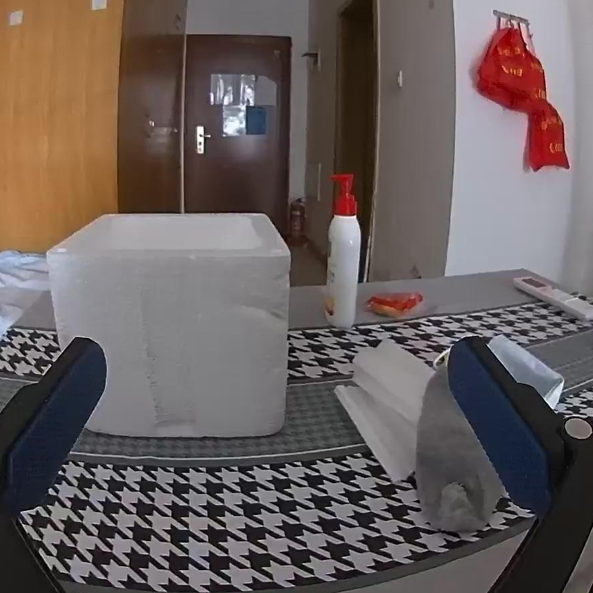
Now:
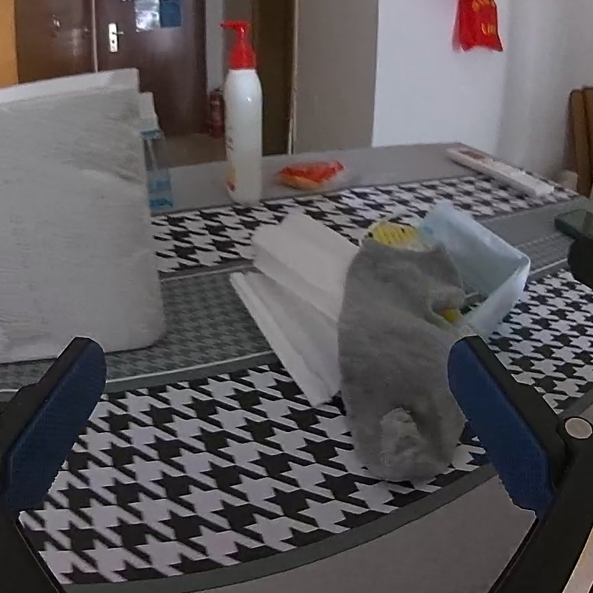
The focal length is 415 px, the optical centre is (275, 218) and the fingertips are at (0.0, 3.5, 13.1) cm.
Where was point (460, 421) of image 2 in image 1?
[497, 494]
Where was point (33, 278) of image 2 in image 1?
[191, 380]
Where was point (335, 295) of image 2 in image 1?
[415, 406]
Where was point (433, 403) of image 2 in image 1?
[479, 480]
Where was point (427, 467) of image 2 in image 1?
[471, 523]
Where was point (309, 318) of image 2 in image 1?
[394, 421]
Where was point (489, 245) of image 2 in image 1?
[533, 369]
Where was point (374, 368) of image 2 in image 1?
[439, 455]
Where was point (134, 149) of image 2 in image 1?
[285, 297]
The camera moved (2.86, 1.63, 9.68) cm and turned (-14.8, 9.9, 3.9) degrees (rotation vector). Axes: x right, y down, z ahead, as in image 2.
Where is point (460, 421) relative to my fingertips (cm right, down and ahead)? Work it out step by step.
Match in image 1: (497, 494)
Lens distortion: too large to triangulate
Depth ≈ 17.5 cm
Right of the camera ≈ 9.2 cm
Down from the camera ≈ 10.2 cm
From the fingertips = (right, down, depth) - fingertips = (9.2, 10.2, 17.5) - (0.0, 3.5, 13.1) = (9.2, 6.7, 4.4) cm
Between the fingers? no
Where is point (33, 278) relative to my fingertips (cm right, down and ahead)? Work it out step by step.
Match in image 1: (191, 380)
Lens distortion: too large to triangulate
Depth ≈ 20.5 cm
Right of the camera ≈ -13.7 cm
Down from the camera ≈ 3.4 cm
From the fingertips = (right, down, depth) - fingertips = (-13.7, 3.4, 20.5) - (0.0, 3.5, 13.1) = (-13.7, -0.1, 7.4) cm
Between the fingers? no
